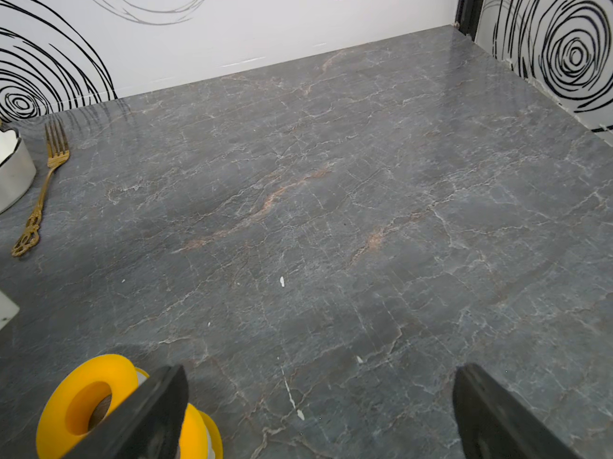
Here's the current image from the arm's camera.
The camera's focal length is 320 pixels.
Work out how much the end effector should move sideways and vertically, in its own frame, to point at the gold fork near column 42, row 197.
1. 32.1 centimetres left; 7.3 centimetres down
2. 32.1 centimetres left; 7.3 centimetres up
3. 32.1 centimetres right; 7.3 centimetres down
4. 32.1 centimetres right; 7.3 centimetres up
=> 1
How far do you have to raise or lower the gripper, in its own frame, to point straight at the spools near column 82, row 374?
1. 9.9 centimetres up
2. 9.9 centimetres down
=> 2
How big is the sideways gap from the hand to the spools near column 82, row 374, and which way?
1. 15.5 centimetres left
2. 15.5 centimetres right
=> 1
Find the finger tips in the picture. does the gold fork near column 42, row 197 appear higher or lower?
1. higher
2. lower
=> 1
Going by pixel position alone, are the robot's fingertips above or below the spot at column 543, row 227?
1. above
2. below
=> 2
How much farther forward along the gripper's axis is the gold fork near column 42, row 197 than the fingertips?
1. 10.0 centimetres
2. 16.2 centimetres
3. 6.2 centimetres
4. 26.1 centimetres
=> 4
